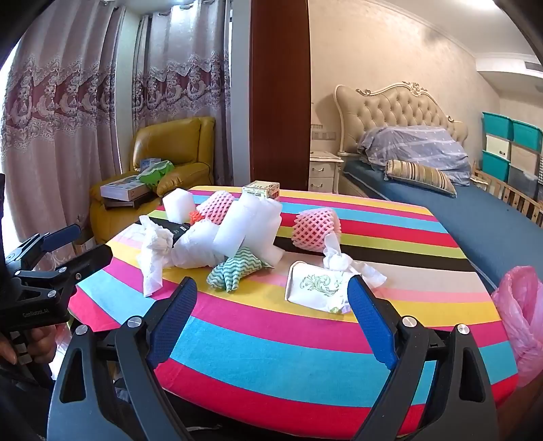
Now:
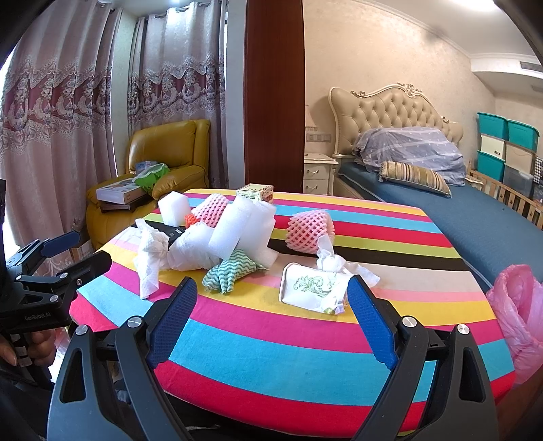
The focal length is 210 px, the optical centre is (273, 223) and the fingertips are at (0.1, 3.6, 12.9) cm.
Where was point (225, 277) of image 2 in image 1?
[230, 275]
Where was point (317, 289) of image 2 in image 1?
[324, 288]
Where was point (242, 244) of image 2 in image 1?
[247, 241]
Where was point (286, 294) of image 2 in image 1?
[292, 293]
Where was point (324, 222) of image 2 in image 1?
[331, 219]
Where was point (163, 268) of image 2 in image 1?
[167, 265]
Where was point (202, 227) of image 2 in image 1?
[207, 224]
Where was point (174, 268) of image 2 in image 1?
[178, 265]
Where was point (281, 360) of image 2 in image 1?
[286, 361]
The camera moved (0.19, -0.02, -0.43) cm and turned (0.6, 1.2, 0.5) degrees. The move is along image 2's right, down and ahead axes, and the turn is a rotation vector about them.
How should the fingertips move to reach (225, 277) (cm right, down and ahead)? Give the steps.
Match in image 1: (230, 275)
Lens distortion: small
With the camera's turn undone = (230, 275) rotated by (-0.6, -1.2, -0.5) degrees = (226, 278)
Parallax in x = 226 - 225 = 1 px, too small to triangulate
Depth ≈ 27.5 cm
Right of the camera ≈ -6.5 cm
Down from the camera ≈ 7.4 cm
Offset = (right, down, depth) - fingertips = (-6.5, 7.4, 27.5) - (0.1, 3.6, 12.9) = (-6.6, 3.8, 14.6) cm
Between the fingers? no
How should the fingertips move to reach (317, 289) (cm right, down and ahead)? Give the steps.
Match in image 1: (324, 288)
Lens distortion: small
With the camera's turn undone = (324, 288) rotated by (-0.6, -1.2, -0.5) degrees = (320, 290)
Parallax in x = 320 - 317 = 3 px, too small to triangulate
Depth ≈ 24.8 cm
Right of the camera ≈ 5.5 cm
Down from the camera ≈ 8.2 cm
Offset = (right, down, depth) - fingertips = (5.5, 8.2, 24.8) - (0.1, 3.6, 12.9) = (5.4, 4.6, 11.9) cm
Between the fingers? no
